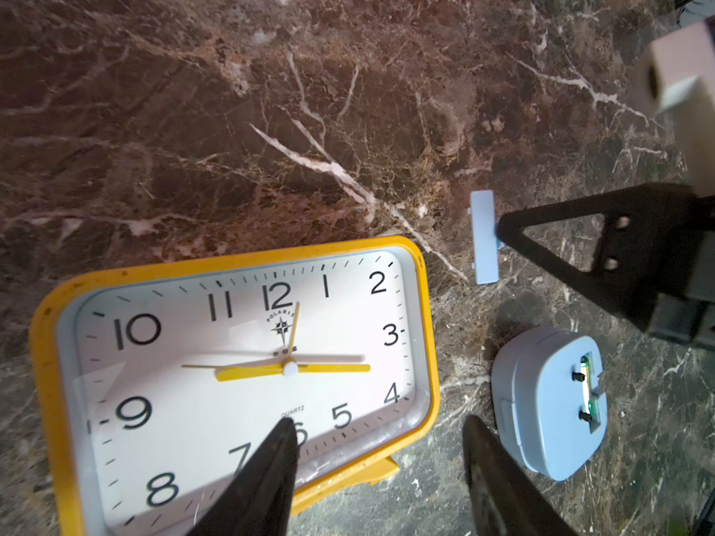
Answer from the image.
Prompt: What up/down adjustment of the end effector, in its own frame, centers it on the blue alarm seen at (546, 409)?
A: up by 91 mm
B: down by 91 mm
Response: B

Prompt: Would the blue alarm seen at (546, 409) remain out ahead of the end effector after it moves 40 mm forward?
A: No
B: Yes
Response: B

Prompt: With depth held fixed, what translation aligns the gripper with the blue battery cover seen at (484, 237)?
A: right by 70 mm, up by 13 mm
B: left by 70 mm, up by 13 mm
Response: A

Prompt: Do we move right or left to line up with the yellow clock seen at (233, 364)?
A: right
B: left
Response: B

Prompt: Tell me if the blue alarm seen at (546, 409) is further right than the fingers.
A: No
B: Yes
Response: B

